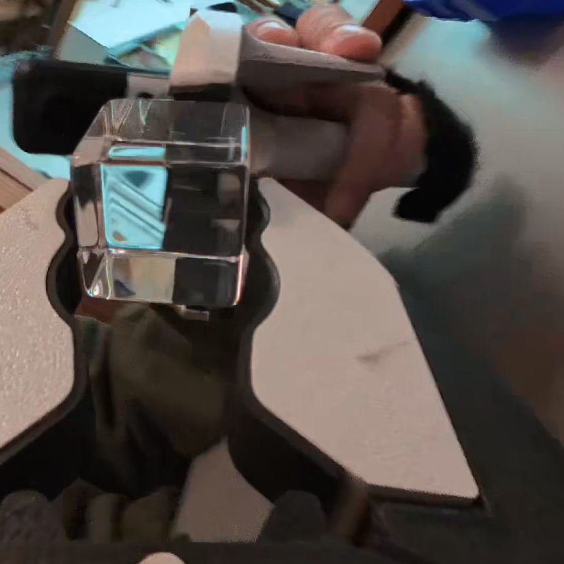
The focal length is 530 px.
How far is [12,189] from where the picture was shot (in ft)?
2.973

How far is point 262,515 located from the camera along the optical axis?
0.259m

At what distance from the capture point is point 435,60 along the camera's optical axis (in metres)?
0.472

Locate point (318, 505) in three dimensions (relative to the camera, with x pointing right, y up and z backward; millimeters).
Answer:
(3, -25, -66)

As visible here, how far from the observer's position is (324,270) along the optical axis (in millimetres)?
100

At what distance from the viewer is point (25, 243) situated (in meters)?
0.093

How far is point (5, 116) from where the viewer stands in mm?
4161

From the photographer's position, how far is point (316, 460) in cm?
7.1

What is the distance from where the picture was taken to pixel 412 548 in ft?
0.215

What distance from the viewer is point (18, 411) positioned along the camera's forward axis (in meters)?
0.067
